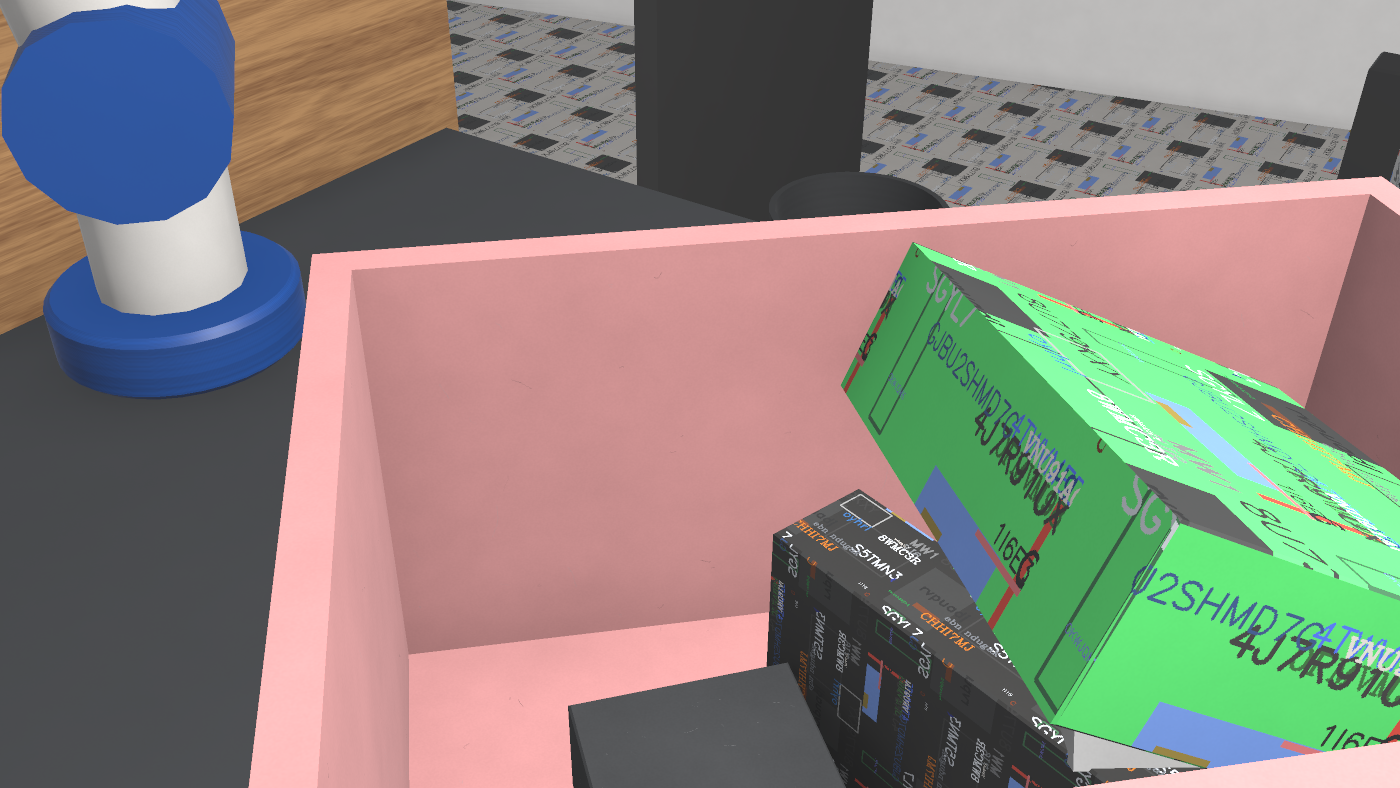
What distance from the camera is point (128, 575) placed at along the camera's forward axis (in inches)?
22.30

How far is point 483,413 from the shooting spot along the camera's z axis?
1.546 ft

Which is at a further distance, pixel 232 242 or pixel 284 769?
pixel 232 242

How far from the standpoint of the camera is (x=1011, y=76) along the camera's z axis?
356.6 cm

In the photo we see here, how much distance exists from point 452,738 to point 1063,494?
0.257m

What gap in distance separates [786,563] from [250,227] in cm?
51.2

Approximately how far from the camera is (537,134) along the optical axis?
3.248 m

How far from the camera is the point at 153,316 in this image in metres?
0.673

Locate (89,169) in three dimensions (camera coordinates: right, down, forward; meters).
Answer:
(-0.273, -0.100, 0.612)

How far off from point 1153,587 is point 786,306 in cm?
19.9

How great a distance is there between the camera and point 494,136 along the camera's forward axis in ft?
10.617

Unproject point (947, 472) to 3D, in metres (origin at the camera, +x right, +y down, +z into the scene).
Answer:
(0.070, 0.022, 0.390)

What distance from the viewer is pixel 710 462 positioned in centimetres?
50.1

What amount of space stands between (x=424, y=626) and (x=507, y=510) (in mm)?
62

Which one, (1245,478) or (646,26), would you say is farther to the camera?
(646,26)

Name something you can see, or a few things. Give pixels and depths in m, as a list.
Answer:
- box [1139,522]: 0.303 m

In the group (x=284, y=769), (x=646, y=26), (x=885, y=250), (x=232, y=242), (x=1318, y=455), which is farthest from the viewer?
(x=646, y=26)

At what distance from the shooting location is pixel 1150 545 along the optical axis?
297mm
